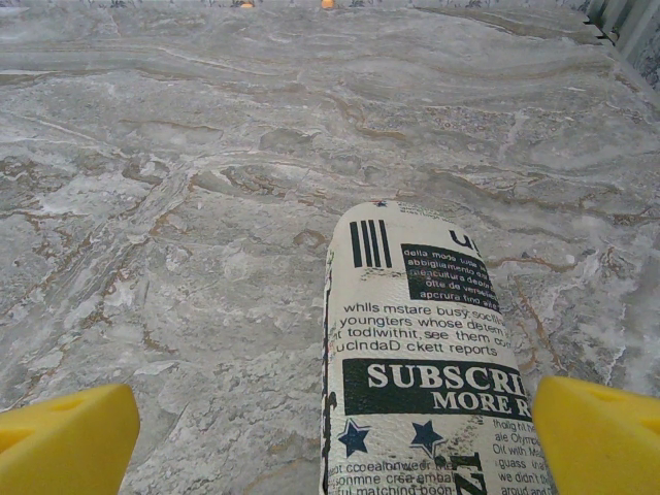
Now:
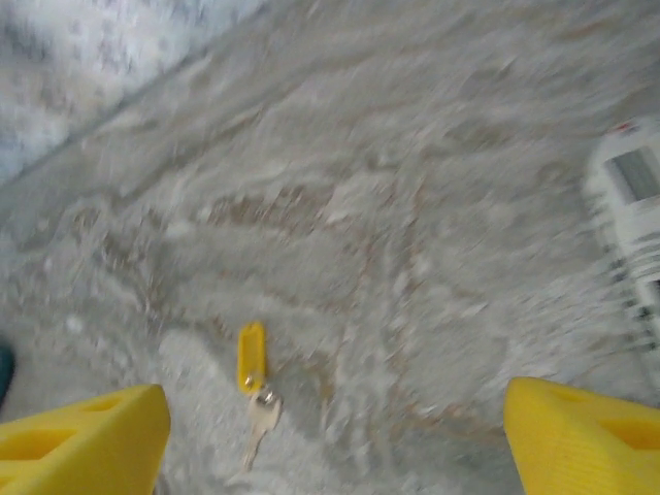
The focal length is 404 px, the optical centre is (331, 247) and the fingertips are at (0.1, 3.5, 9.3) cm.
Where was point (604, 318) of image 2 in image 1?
[298, 413]
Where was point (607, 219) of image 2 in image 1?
[329, 284]
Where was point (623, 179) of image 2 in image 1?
[354, 243]
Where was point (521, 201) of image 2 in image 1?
[266, 258]
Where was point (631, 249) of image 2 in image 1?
[336, 318]
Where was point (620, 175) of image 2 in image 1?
[354, 239]
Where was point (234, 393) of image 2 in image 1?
out of view
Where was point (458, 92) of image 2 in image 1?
[255, 139]
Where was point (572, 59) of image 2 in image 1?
[364, 151]
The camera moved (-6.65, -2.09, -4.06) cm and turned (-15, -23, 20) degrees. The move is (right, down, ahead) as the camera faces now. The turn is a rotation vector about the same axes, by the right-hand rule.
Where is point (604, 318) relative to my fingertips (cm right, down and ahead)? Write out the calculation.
In image 1: (298, 413)
Lens distortion: small
With the camera's turn undone = (298, 413) rotated by (15, 23, -20) degrees = (501, 280)
Disparity in x = 501 - 604 = -103 px
Pixels from centre = 501 - 331 = 170 px
Depth = (focal length * move right - pixels from centre * move ahead) / disparity = (404 * (-6.65) - 170 * (-4.06)) / (-103) = (-2686.6 - (-690.2)) / (-103) = -1996.4 / (-103) = 19.4 cm
Right of the camera ~ 13.3 cm
Down from the camera ~ 3.4 cm
Offset = (right, down, depth) - fingertips = (13.3, 3.4, 19.4) - (0.1, 3.5, 9.3) = (13.2, -0.1, 10.1) cm
Would the fingertips close on that exact spot? no
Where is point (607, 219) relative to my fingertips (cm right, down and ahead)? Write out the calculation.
In image 1: (329, 284)
Lens distortion: small
With the camera's turn undone = (329, 284) rotated by (15, 23, -20) degrees = (493, 144)
Disparity in x = 493 - 607 = -114 px
Pixels from centre = 493 - 331 = 162 px
Depth = (focal length * move right - pixels from centre * move ahead) / disparity = (404 * (-6.65) - 162 * (-4.06)) / (-114) = (-2686.6 - (-657.72)) / (-114) = -2028.88 / (-114) = 17.8 cm
Right of the camera ~ 12.3 cm
Down from the camera ~ -1.3 cm
Offset = (right, down, depth) - fingertips = (12.3, -1.3, 17.8) - (0.1, 3.5, 9.3) = (12.2, -4.8, 8.5) cm
Would the fingertips close on that exact spot? no
